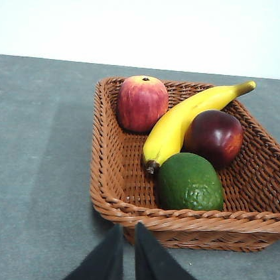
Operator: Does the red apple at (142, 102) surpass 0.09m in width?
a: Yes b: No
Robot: b
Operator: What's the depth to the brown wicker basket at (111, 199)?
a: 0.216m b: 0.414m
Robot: a
